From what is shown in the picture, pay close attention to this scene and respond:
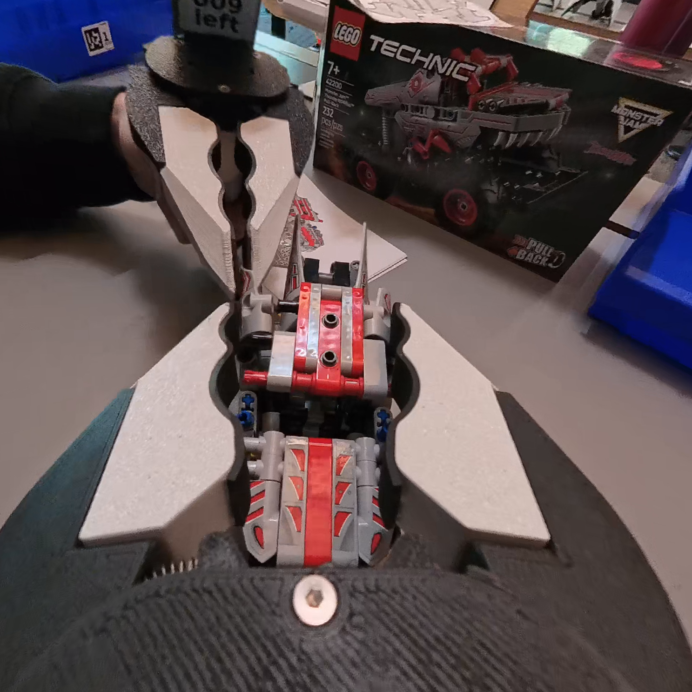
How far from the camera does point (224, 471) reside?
0.229 feet

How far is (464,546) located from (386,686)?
2.7cm

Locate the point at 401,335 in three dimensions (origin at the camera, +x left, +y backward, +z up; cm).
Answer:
(-1.6, -11.8, 0.3)

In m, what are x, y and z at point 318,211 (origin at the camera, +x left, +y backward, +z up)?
(0.028, -0.343, 0.124)

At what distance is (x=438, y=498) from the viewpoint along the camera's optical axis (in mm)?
69

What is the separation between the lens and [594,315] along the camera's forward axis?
30.5 centimetres

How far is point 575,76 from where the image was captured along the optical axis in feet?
0.810

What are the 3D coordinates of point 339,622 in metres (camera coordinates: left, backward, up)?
(0.001, -0.048, -0.035)

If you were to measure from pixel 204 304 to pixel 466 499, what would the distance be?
22.5 cm

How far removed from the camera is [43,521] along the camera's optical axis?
5.9 centimetres

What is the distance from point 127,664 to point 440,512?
49 millimetres

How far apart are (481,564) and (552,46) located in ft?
1.045

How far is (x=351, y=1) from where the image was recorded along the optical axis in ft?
0.878

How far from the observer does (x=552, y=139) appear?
10.72 inches

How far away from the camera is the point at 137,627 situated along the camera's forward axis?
45 mm

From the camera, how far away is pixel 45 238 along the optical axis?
26.4cm
